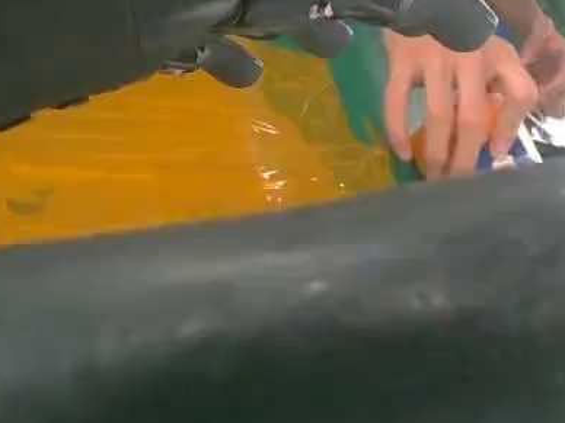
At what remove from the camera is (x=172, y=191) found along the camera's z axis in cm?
28.8

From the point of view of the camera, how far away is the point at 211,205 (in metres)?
0.298

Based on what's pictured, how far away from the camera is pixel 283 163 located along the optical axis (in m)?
0.346

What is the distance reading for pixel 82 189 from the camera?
0.851 feet
